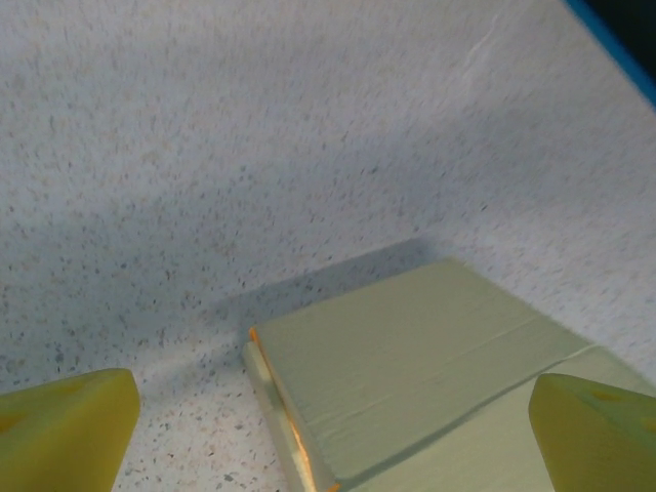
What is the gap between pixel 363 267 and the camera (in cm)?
29.6

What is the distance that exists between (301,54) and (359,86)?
6.1 centimetres

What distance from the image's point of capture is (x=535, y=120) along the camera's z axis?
1.361 feet

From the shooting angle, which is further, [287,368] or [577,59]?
[577,59]

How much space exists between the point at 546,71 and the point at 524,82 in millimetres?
46

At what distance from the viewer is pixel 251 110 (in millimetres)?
332

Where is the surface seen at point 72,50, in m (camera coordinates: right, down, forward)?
(-0.203, -0.155, 0.314)

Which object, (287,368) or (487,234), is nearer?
(287,368)

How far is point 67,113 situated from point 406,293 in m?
0.275

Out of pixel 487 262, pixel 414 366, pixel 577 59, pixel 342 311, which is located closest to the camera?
pixel 414 366

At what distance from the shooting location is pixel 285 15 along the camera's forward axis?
1.278ft

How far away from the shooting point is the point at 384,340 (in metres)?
0.204

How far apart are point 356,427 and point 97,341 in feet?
0.543

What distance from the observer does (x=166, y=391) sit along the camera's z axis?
0.763 ft

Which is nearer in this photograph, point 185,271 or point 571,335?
point 571,335

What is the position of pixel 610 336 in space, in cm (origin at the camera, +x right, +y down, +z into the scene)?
(23.2, 7.5, 32.4)

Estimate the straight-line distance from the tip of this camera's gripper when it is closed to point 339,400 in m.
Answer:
0.087

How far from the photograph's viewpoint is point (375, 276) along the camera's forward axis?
0.971 feet

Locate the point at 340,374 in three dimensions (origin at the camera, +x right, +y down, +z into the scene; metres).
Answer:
(0.006, 0.060, 0.186)

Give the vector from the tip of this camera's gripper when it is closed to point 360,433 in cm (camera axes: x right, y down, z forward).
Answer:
(1.2, 4.1, 6.5)

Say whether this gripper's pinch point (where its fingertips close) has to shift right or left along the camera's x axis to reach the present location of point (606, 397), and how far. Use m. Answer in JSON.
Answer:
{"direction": "right", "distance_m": 0.052}

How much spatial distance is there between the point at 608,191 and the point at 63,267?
0.477 metres

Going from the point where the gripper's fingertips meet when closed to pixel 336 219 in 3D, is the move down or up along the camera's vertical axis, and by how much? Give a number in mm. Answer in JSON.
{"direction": "up", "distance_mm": 54}

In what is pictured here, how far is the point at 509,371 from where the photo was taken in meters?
0.179

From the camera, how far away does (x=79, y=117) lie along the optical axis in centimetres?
29.1

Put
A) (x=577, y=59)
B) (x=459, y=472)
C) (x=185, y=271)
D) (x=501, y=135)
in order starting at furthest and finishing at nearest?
(x=577, y=59), (x=501, y=135), (x=185, y=271), (x=459, y=472)

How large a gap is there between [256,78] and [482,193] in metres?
0.223
